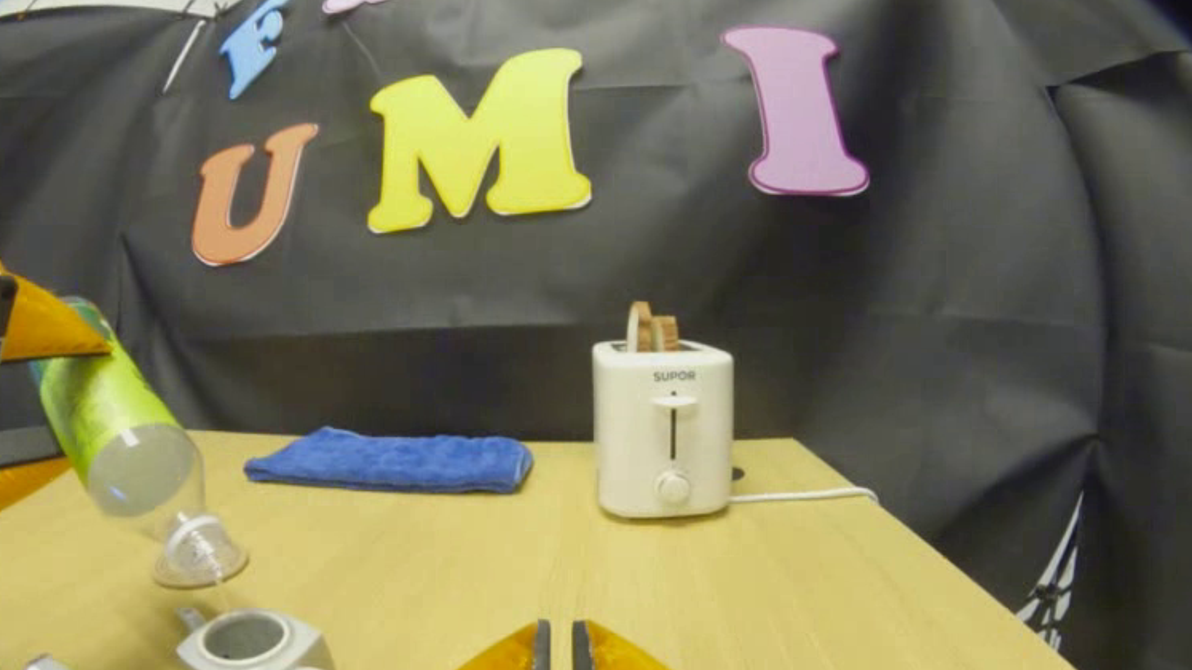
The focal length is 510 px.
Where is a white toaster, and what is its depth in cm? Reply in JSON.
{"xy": [659, 388], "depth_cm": 42.1}
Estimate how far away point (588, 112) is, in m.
0.593
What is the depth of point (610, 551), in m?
0.397
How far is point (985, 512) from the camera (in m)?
0.488
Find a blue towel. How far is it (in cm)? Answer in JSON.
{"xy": [446, 465], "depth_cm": 57.2}
